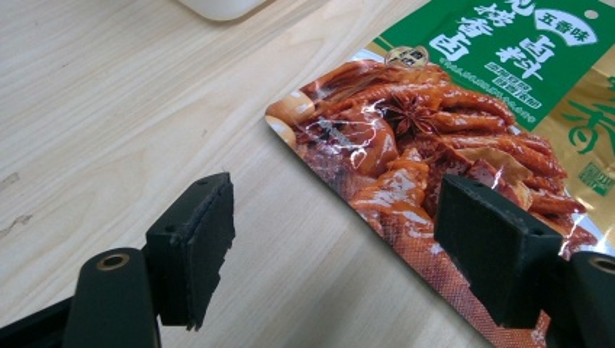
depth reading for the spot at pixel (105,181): 15.9 cm
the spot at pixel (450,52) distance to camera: 18.9 cm
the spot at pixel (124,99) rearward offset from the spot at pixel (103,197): 3.0 cm
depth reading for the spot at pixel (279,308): 13.2 cm
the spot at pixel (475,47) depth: 19.2 cm
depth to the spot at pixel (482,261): 7.9 cm
